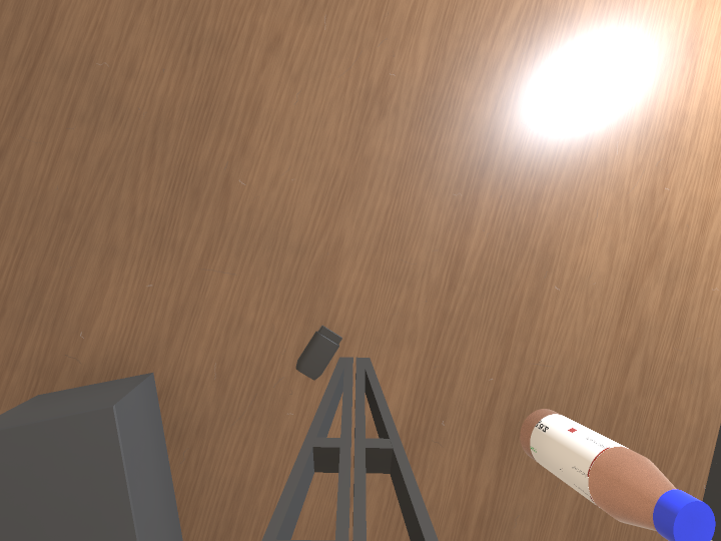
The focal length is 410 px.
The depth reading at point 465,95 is 14.1 inches.
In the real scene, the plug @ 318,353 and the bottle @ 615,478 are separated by 8.6 inches, point to point.
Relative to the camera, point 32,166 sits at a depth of 11.4 inches.
